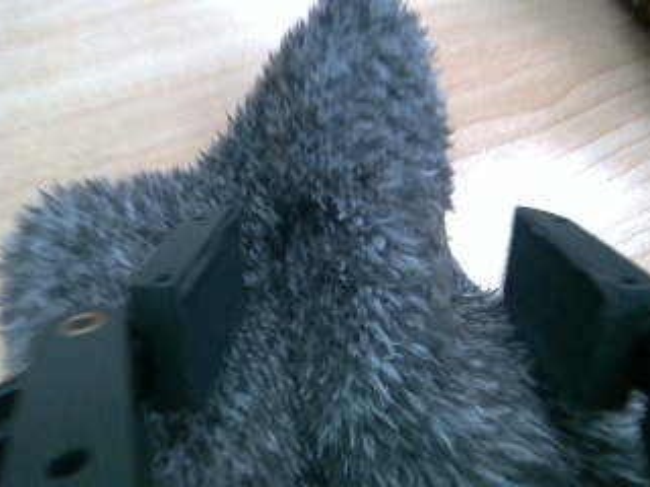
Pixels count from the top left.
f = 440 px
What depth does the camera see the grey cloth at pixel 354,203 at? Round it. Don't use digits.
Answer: nine centimetres
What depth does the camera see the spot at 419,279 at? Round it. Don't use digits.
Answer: nine centimetres
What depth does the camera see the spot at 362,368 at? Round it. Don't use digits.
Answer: eight centimetres
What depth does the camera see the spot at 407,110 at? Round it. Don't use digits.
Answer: ten centimetres
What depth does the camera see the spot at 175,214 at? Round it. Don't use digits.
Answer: twelve centimetres
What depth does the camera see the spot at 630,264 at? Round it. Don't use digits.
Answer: seven centimetres
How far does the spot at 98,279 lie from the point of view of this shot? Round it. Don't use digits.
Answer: ten centimetres
